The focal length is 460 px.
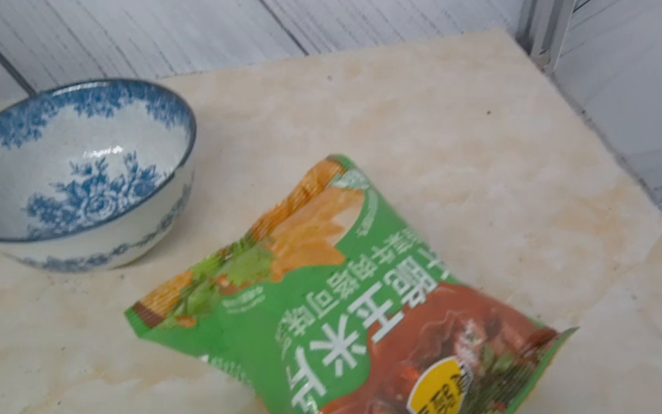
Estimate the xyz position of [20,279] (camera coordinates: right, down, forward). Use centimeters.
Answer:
(-16.8, 3.8, 25.3)

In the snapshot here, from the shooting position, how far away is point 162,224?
22.6 centimetres

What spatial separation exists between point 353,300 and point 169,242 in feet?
0.47

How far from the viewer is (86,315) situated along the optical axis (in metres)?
0.23

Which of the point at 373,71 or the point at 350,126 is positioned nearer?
the point at 350,126

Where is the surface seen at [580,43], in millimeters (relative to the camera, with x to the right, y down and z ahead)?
(205, -122, 394)

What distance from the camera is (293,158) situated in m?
0.31

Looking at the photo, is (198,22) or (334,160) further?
(198,22)

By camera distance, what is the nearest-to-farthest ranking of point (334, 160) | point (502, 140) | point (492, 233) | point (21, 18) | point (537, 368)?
point (537, 368), point (334, 160), point (492, 233), point (502, 140), point (21, 18)

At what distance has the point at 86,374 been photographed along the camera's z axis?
209 millimetres

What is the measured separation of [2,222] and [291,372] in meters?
0.17

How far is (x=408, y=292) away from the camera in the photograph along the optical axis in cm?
16.4

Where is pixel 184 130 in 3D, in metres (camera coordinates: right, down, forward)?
(-0.077, -0.036, 0.253)

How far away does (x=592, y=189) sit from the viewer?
0.897ft

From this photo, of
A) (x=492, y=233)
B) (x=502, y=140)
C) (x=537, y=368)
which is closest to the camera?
(x=537, y=368)

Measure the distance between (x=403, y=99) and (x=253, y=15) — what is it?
0.14m

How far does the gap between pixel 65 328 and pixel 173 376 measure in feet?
0.22

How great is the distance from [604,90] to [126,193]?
0.36 meters

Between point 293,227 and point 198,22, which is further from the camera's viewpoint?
point 198,22

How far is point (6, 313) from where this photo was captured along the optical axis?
0.779 ft

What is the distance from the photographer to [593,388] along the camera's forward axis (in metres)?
0.19

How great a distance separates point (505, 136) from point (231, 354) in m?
0.23

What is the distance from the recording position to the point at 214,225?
0.27 metres
